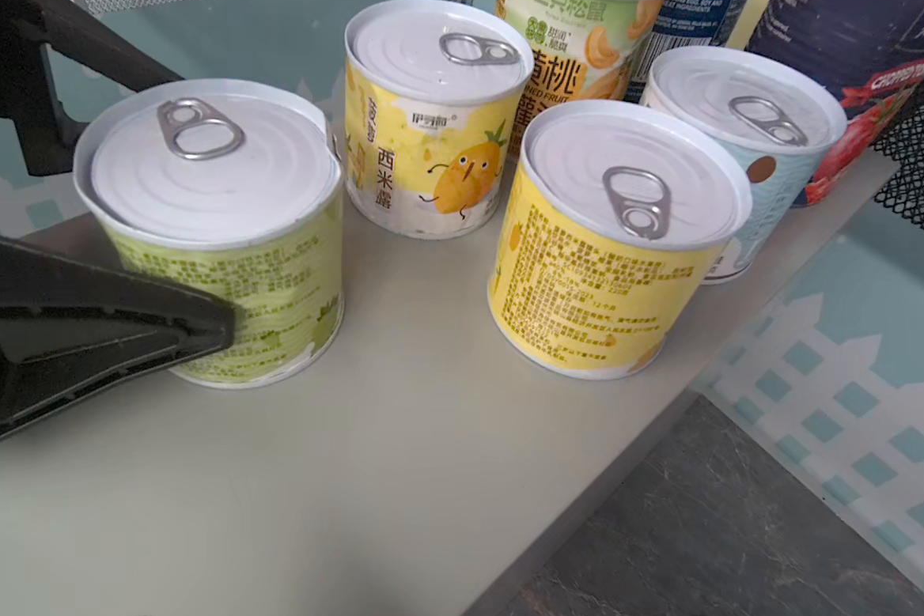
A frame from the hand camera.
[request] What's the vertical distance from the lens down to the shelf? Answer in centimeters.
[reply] 15.8 cm.
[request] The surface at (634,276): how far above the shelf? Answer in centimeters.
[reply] 5.0 cm.
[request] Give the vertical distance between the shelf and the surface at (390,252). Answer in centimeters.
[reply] 0.0 cm.
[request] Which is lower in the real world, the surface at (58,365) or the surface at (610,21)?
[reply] The surface at (58,365).
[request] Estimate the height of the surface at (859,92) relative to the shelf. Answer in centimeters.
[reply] 6.0 cm.
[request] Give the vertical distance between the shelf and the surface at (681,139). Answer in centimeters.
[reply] 6.2 cm.
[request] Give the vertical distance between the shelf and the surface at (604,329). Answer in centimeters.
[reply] 2.6 cm.
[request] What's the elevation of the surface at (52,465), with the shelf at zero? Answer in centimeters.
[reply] 0.0 cm.
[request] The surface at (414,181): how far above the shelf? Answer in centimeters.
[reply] 2.8 cm.
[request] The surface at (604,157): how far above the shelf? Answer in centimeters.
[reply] 6.0 cm.
